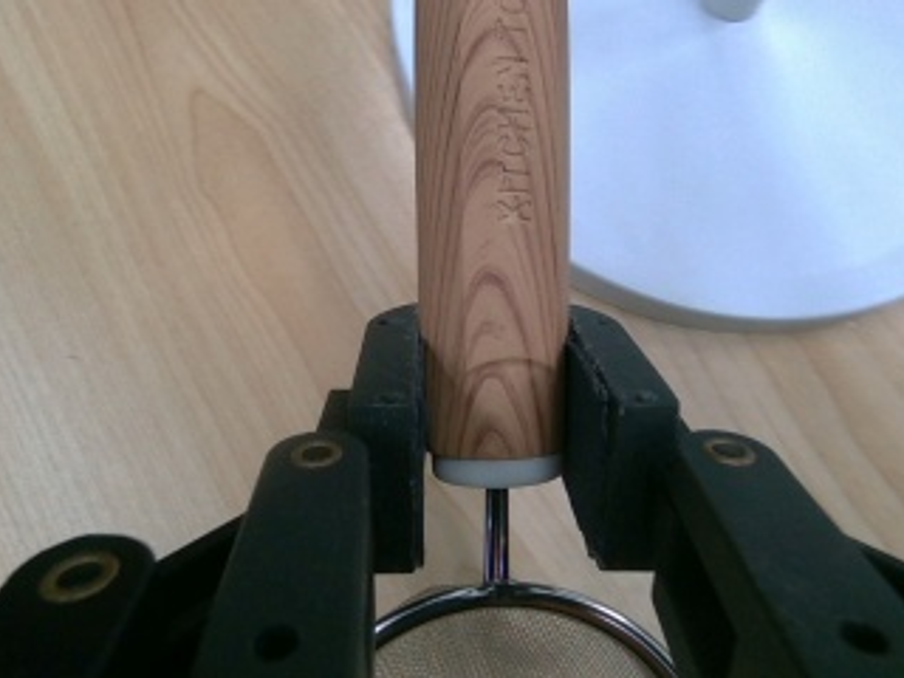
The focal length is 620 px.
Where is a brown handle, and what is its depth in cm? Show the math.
Location: (490, 40)
Edge pixels: (419, 242), (566, 242)
Apparent size = 566 - 419 = 147 px
Actual size ~ 2.2 cm
Distance from the camera = focal length * actual size / apparent size = 620 * 2.2 / 147 = 9.3 cm
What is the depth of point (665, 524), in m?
0.08
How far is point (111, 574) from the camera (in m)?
0.06
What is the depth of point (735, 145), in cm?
17.6
